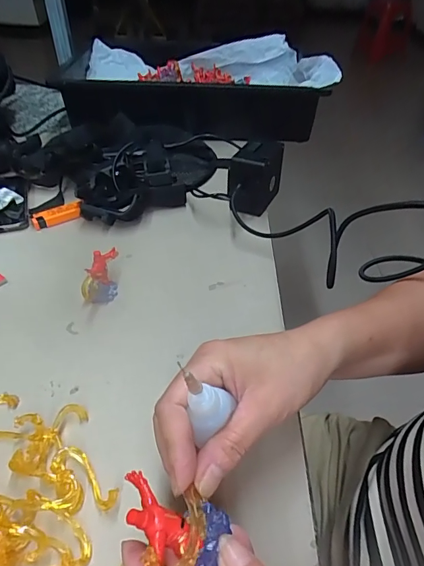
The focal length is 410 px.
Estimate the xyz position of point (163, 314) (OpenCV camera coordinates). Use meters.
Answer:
(-0.048, 0.033, 0.404)

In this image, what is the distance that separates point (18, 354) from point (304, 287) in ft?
3.60

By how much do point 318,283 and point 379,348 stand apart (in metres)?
1.08

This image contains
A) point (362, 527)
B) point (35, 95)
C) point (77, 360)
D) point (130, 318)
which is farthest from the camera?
point (35, 95)

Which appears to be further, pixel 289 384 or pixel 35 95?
pixel 35 95

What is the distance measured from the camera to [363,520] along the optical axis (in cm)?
30.6

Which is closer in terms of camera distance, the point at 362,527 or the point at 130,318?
the point at 362,527

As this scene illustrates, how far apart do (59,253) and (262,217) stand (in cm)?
25.7

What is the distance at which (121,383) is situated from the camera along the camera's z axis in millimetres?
339

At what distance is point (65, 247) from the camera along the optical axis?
0.49 meters

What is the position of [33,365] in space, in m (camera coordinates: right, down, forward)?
(-0.155, 0.072, 0.351)

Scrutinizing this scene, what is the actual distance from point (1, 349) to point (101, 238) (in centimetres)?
18.4

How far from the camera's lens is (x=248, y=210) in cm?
54.3

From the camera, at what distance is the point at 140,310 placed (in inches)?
16.02

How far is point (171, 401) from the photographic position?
8.50 inches

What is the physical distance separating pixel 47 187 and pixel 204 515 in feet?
1.69

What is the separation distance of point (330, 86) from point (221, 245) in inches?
14.45

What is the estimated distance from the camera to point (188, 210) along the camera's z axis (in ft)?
1.81

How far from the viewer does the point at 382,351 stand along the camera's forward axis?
0.30 meters

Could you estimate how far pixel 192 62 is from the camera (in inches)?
34.91

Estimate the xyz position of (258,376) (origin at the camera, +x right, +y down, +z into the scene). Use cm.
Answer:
(2.7, 5.4, 23.1)

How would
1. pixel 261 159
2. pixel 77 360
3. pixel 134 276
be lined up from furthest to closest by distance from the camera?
1. pixel 261 159
2. pixel 134 276
3. pixel 77 360

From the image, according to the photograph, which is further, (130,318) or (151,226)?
(151,226)
